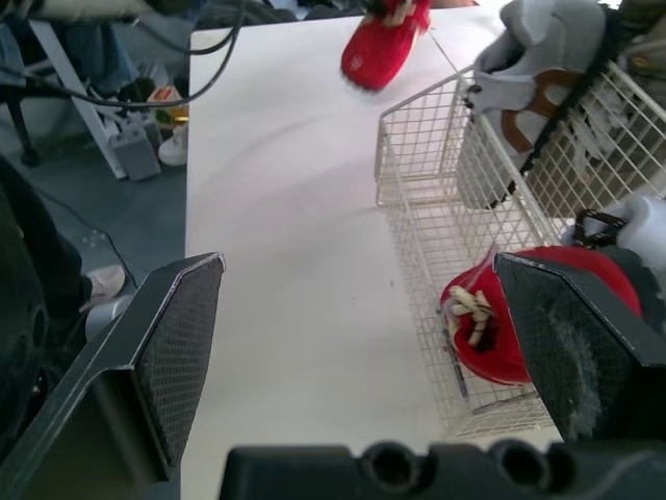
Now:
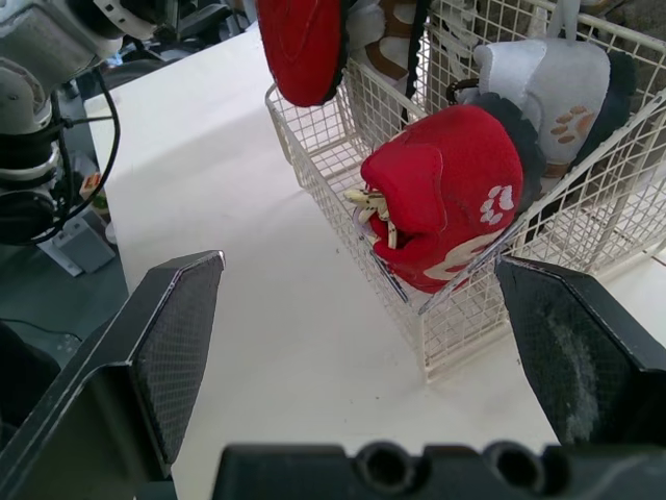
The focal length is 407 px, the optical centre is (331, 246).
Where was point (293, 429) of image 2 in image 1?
hidden
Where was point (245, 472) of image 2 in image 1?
on the gripper
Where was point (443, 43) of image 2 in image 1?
[578, 134]
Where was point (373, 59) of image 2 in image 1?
[504, 125]
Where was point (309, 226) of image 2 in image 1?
[374, 249]
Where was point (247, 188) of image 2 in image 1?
[325, 184]
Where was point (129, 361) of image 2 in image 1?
on the gripper
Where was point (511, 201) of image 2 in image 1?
hidden
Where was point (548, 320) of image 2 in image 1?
on the gripper
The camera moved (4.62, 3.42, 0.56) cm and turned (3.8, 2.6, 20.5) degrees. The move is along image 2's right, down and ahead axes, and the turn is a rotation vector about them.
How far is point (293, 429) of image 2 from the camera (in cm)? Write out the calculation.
Match in image 1: hidden, so can't triangulate
Depth ≈ 26.5 cm
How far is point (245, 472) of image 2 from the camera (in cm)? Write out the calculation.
Match in image 1: it moves with the camera, so can't triangulate
Depth ≈ 4.7 cm
